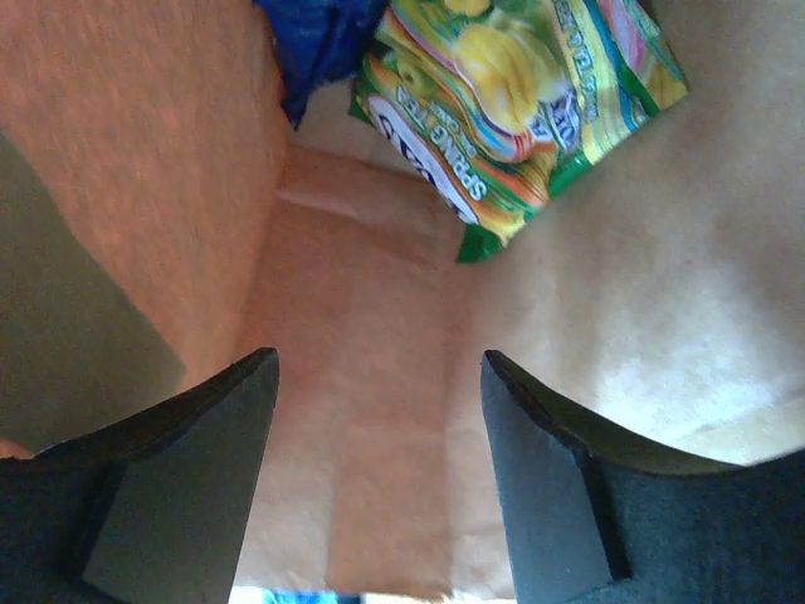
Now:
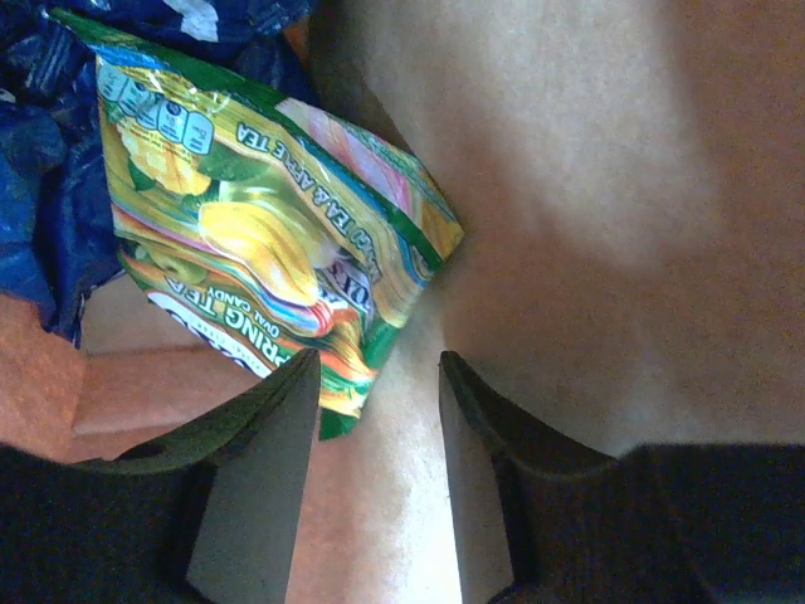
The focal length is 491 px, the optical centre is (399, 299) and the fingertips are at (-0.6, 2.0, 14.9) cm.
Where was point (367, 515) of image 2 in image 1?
[484, 323]
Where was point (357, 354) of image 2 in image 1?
[544, 180]
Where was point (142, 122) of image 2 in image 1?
out of view
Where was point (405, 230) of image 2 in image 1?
[628, 86]
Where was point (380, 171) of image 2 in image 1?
[627, 32]
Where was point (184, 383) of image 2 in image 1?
[357, 187]
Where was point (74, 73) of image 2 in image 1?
out of view
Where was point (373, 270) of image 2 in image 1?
[591, 112]
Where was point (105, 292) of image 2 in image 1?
[325, 93]
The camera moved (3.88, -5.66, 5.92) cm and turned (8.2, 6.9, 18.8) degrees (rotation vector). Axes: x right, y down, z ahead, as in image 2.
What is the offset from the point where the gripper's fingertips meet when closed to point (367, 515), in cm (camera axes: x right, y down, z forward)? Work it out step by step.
Match in image 1: (484, 323)
Lens distortion: small
Corrected for the turn = (484, 323) rotated by (-8.2, -6.9, -18.8) degrees = (440, 373)
Parallax in y = 373 - 515 = -142 px
Pixels from centre = 373 - 299 = 74 px
Depth = (focal length × move down - pixels from centre × move ahead) / parallax = (491 × (-5.66) - 74 × 5.92) / (-142) = (-2779.06 - 438.08) / (-142) = -3217.14 / (-142) = 22.7 cm
Right of the camera = (x - centre x) × depth / focal length = (367 - 399) × 22.7 / 491 = -1.5 cm
Down from the camera = (y - centre y) × depth / focal length = (515 - 299) × 22.7 / 491 = 10.0 cm
From the fingertips = (right, down, depth) - fingertips = (-1.5, 10.0, 22.7) - (-0.6, 2.0, 14.9) = (-0.9, 8.0, 7.8) cm
Between the fingers? no
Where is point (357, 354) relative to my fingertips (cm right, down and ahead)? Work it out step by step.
Match in image 1: (544, 180)
Lens distortion: small
Corrected for the turn = (544, 180) rotated by (-8.2, -6.9, -18.8) degrees = (447, 224)
Parallax in y = 224 - 354 = -130 px
Pixels from centre = 224 - 299 = -75 px
Depth = (focal length × move down - pixels from centre × move ahead) / parallax = (491 × (-5.66) - (-75) × 5.92) / (-130) = (-2779.06 - (-444)) / (-130) = -2335.06 / (-130) = 18.0 cm
Right of the camera = (x - centre x) × depth / focal length = (357 - 399) × 18.0 / 491 = -1.5 cm
Down from the camera = (y - centre y) × depth / focal length = (354 - 299) × 18.0 / 491 = 2.0 cm
From the fingertips = (right, down, depth) - fingertips = (-1.5, 2.0, 18.0) - (-0.6, 2.0, 14.9) = (-0.9, 0.0, 3.1) cm
Between the fingers? no
